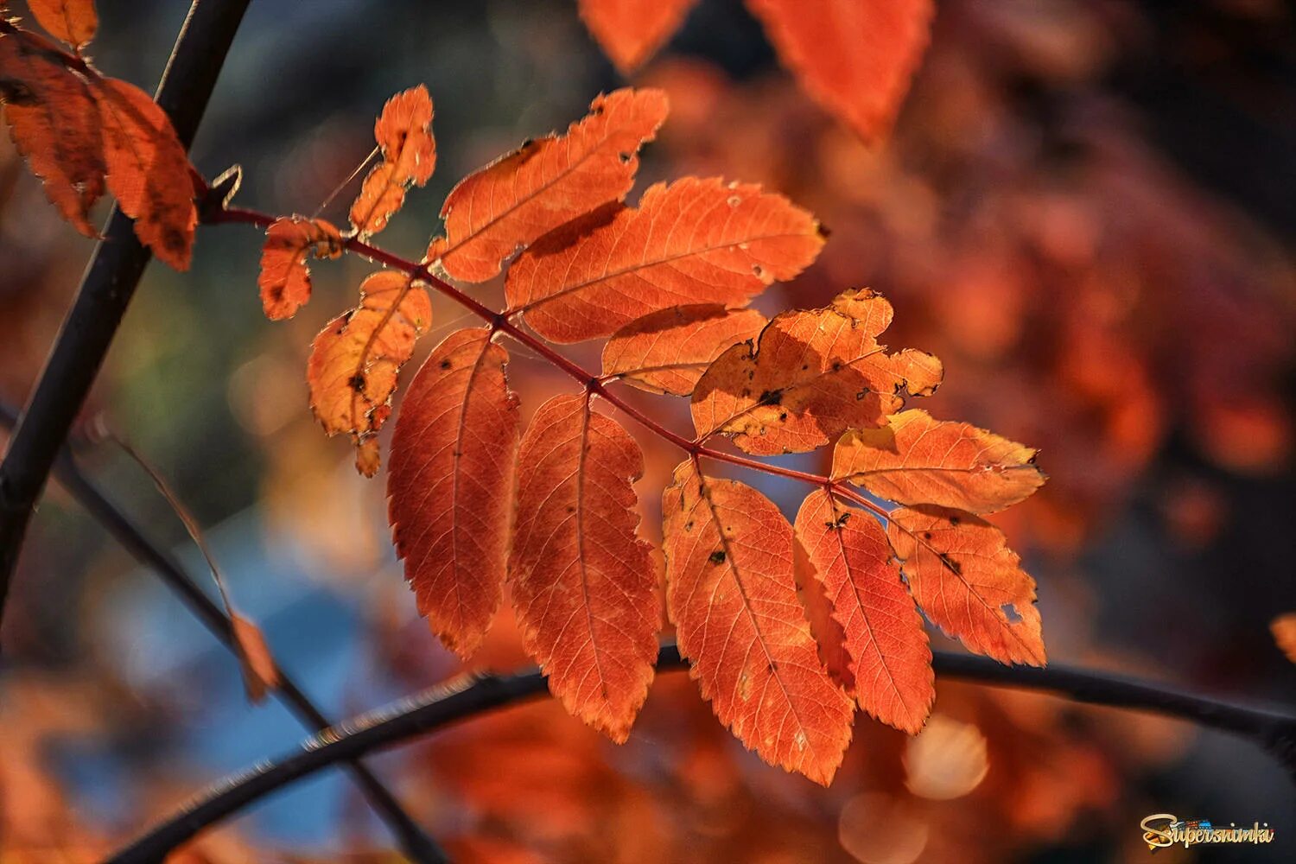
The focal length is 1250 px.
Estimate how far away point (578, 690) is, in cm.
17.2
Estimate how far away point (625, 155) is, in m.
0.177
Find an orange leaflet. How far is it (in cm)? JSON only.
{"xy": [583, 565], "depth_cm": 17.4}
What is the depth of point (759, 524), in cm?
17.4
